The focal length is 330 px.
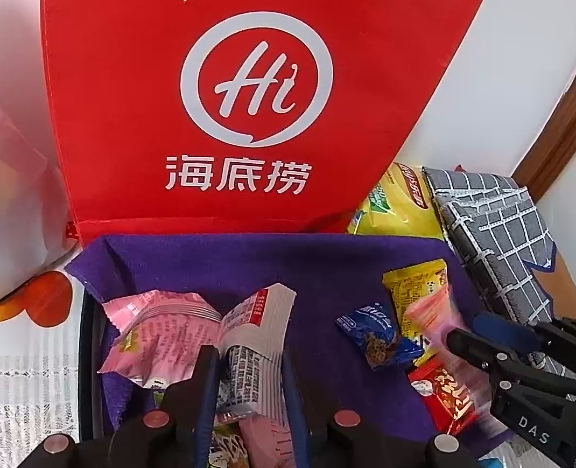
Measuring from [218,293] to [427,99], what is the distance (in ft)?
0.672

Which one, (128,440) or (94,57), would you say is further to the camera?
(94,57)

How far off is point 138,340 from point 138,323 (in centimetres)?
1.1

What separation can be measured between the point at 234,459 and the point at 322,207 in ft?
0.604

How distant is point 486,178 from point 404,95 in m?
0.306

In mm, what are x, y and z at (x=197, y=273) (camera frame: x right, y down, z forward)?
(-68, 30, 241)

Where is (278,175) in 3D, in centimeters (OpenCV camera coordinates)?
(-0.6, -3.9, 21.9)

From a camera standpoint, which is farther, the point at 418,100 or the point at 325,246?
the point at 325,246

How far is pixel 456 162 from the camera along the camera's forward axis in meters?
0.459

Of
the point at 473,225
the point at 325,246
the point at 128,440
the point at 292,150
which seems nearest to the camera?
the point at 128,440

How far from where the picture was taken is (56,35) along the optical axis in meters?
0.104

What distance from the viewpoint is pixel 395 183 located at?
34.7cm

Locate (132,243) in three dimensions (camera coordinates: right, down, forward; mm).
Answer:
(-108, 5, 214)

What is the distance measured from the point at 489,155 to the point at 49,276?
24.02 inches

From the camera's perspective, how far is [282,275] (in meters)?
0.267

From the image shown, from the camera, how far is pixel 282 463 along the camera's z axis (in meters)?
0.146

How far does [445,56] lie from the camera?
0.552 feet

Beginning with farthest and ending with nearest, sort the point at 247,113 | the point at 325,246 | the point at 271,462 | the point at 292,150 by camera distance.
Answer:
the point at 325,246
the point at 292,150
the point at 247,113
the point at 271,462

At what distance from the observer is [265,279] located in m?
0.260

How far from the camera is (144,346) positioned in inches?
5.73

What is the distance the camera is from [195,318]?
0.165 m

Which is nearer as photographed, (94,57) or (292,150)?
(94,57)

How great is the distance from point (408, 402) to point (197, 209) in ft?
0.704
